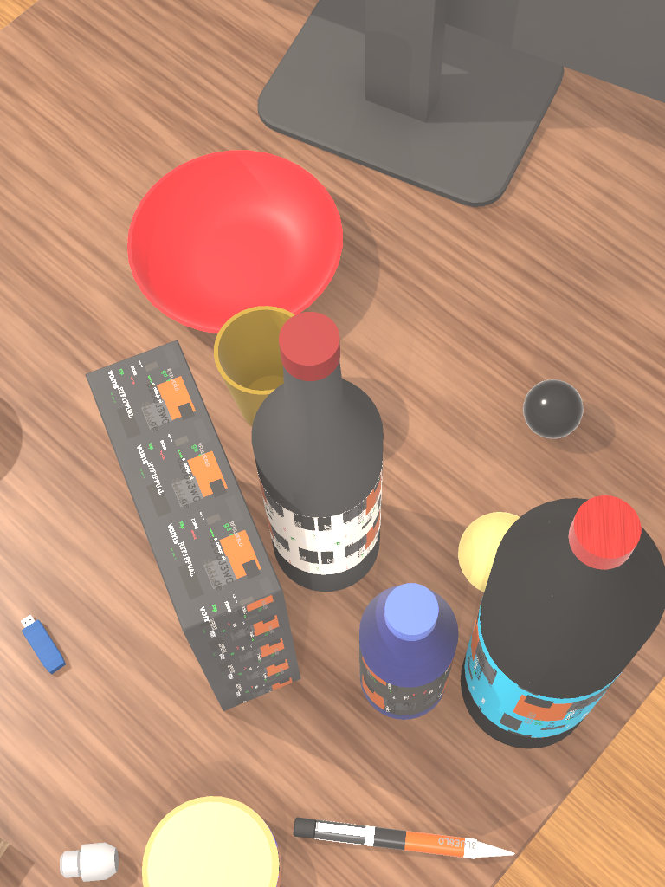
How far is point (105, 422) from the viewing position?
70.3 cm

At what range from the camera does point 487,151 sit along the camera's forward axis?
100.9 cm

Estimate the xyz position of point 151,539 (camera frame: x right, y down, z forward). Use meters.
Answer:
(-0.098, 0.052, 0.675)

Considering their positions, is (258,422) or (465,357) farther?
(465,357)

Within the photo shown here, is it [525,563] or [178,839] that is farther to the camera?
[178,839]

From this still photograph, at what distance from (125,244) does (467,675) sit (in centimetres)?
44.0

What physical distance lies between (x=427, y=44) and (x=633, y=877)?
1.17 metres

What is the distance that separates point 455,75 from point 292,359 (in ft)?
1.70

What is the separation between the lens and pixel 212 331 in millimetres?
919

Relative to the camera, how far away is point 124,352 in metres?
0.95

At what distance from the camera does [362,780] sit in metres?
0.82

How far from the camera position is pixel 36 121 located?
3.424ft

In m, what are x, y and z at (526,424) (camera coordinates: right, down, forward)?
(0.143, -0.014, 0.923)

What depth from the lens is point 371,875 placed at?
0.80 m

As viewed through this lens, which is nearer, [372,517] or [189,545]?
[189,545]

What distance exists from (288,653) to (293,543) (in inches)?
2.71

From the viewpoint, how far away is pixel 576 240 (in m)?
0.98
